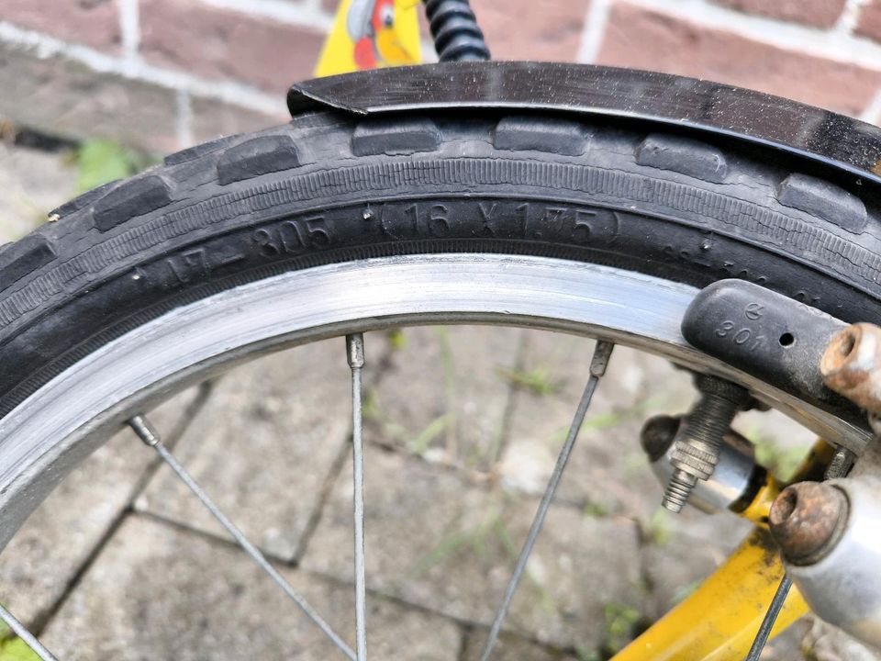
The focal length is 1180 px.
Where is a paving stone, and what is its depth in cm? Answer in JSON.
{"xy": [479, 551], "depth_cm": 68.9}
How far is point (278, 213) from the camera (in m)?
0.463
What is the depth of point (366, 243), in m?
0.468
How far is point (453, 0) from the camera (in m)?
0.538
